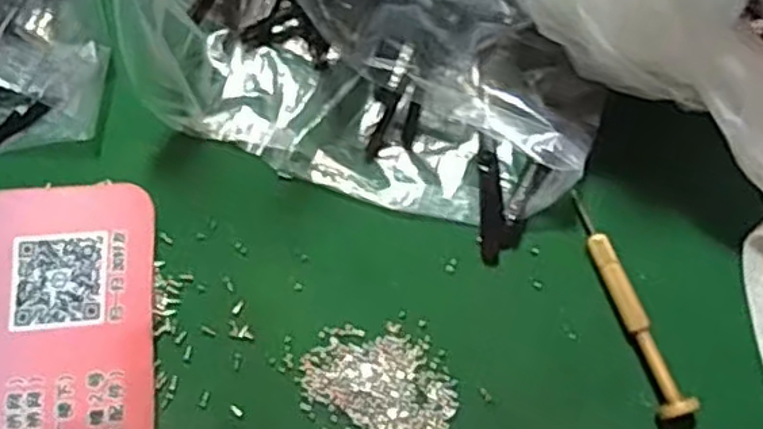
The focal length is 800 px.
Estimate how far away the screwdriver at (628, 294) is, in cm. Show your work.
Edge pixels: (571, 194), (682, 418)
Physical size across the line of sight ≈ 10.0 cm
Size in pixels = √((682 − 571)² + (418 − 194)²) = 250 px
Depth = focal length × physical size ÷ size in pixels = 800 × 10.0 ÷ 250 = 32.0 cm
